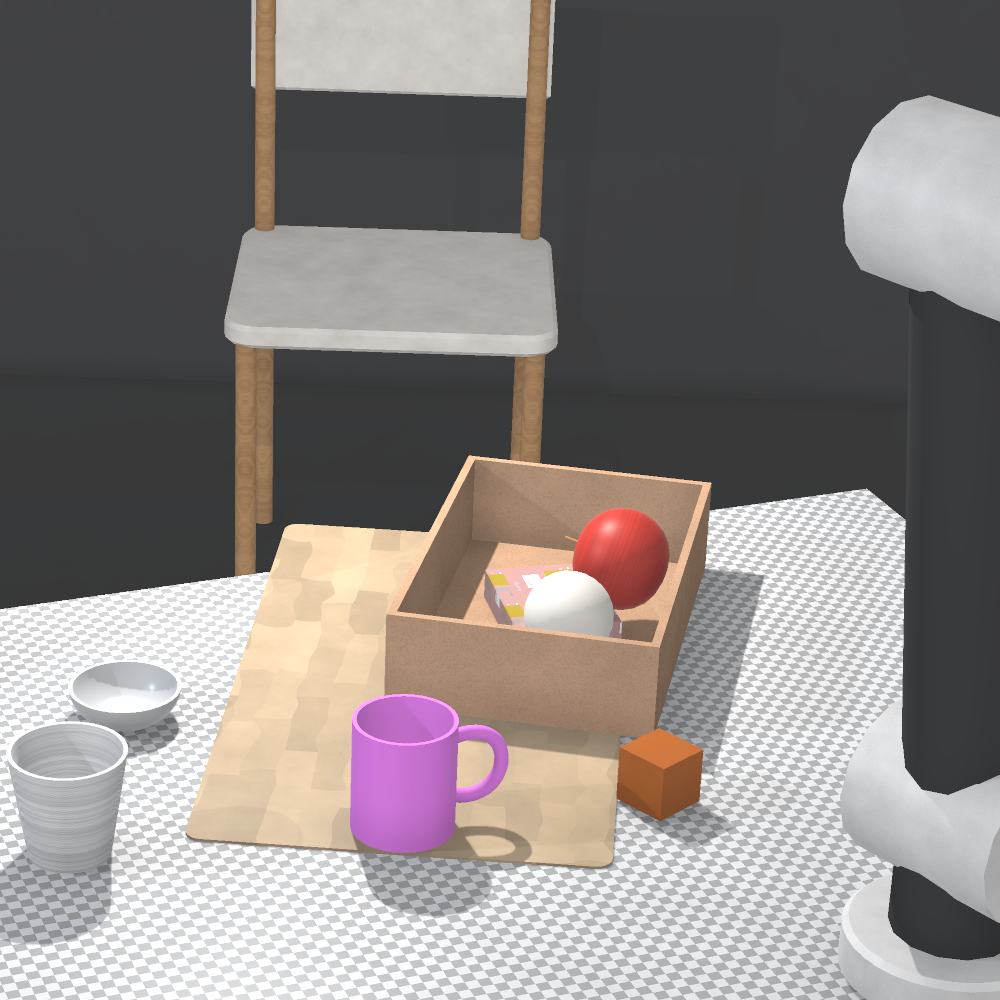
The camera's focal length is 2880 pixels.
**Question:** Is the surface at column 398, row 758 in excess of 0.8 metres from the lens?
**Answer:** yes

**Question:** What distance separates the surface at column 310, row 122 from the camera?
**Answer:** about 4.62 metres

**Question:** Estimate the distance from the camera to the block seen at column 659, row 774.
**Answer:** about 1.97 metres

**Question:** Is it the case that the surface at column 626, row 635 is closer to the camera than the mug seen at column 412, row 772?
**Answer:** no

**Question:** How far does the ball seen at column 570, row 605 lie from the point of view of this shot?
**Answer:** about 2.11 metres

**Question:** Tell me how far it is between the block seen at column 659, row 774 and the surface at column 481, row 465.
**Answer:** about 0.46 metres

